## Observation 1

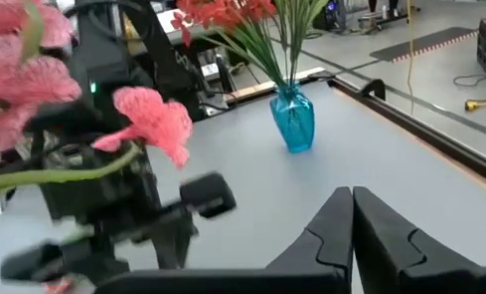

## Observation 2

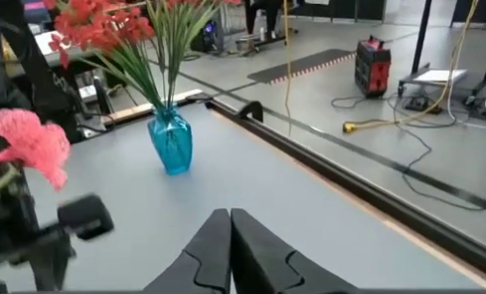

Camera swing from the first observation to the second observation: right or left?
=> right
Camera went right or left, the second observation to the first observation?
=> left
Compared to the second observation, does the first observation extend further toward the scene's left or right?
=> left
